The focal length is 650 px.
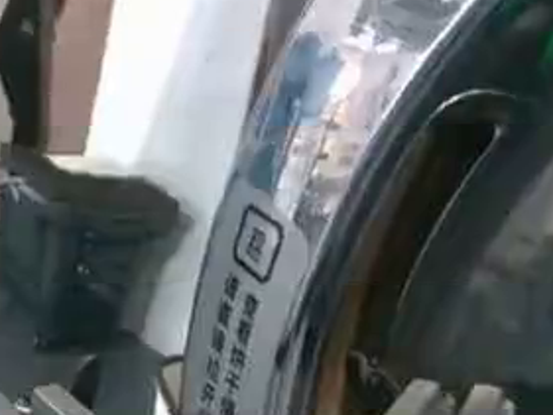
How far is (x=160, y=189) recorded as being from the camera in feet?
5.41

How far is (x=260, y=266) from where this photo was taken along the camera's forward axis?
222 millimetres

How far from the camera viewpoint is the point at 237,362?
226 mm

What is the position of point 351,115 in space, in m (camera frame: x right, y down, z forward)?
(0.022, -0.028, 0.201)

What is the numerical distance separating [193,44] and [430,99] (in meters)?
1.53

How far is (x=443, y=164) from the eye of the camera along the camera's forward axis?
0.676 feet

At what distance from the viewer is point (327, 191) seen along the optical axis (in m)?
0.20

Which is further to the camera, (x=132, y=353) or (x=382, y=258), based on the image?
(x=132, y=353)

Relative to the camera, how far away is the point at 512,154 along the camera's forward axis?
211 millimetres

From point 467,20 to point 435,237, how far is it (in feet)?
0.23

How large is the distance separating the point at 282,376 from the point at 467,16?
0.12m

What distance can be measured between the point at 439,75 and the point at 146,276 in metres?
1.60

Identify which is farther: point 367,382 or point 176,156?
point 176,156

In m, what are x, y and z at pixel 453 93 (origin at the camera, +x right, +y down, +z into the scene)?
(0.049, -0.032, 0.192)

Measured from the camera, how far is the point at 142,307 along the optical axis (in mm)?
1724

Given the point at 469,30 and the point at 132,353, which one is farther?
the point at 132,353

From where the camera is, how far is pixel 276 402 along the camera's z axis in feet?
0.70
